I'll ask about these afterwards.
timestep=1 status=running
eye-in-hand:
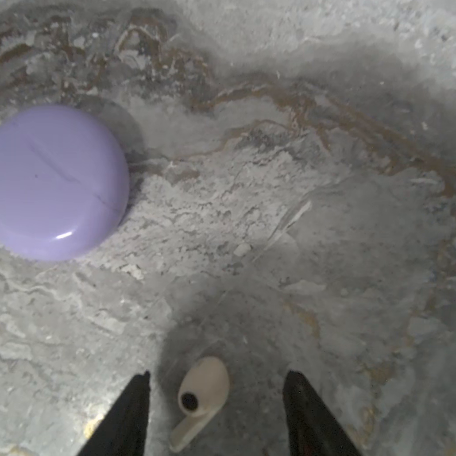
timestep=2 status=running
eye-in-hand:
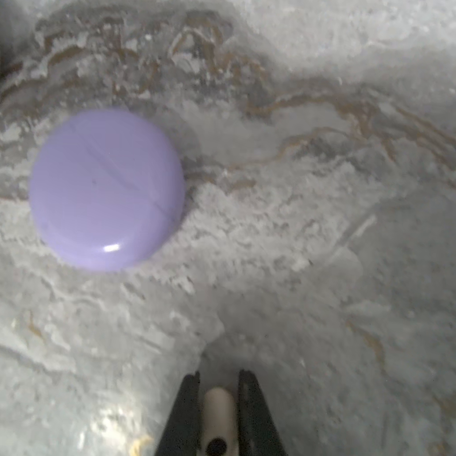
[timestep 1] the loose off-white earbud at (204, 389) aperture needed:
0.6 in
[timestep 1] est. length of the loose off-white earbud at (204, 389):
1.3 in
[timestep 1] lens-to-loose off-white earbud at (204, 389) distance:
3.9 in
